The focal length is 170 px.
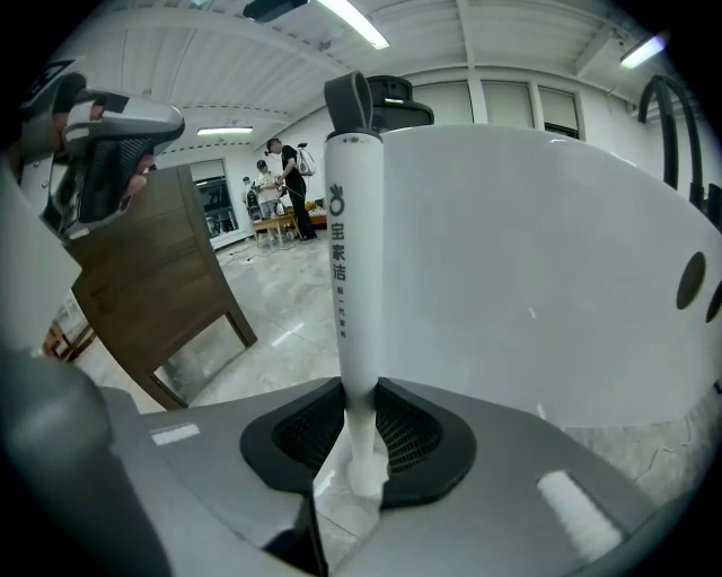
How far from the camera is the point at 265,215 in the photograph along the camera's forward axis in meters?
2.669

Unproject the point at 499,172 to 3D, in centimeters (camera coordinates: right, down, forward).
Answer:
(15.5, -13.4, 13.6)

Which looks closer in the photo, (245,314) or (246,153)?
(245,314)

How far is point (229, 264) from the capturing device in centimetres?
206.6

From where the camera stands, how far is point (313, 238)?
255.7 cm

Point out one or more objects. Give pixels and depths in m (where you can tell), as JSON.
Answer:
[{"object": "gray floor", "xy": [266, 327], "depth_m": 0.764}, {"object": "bathtub", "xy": [540, 259]}]

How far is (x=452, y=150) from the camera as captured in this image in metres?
0.151

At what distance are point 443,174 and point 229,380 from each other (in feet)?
2.734

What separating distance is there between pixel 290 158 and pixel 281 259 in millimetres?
1375

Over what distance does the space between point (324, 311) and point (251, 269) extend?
130.3 cm

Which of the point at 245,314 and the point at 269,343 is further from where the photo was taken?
the point at 245,314

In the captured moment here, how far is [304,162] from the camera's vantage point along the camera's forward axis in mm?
1842

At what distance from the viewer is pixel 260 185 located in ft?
8.660

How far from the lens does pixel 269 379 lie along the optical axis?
1.678 ft

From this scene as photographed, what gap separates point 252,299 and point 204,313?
60.4 centimetres

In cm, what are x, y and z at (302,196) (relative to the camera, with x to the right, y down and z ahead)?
(-82.1, -134.7, 215.2)

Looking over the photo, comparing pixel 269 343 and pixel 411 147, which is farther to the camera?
pixel 269 343

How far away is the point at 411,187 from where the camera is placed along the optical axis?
199 mm
